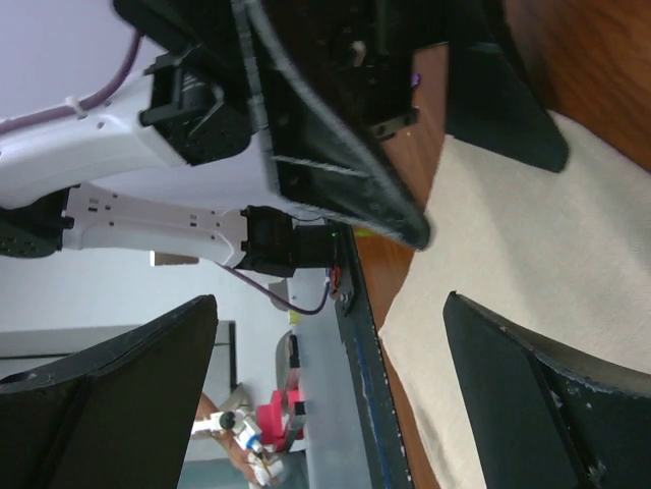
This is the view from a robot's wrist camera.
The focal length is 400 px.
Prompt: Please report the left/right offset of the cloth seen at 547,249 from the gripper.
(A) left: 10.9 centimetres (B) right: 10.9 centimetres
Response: (B) right: 10.9 centimetres

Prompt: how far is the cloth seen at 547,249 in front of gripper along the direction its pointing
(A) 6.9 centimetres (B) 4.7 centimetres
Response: (B) 4.7 centimetres

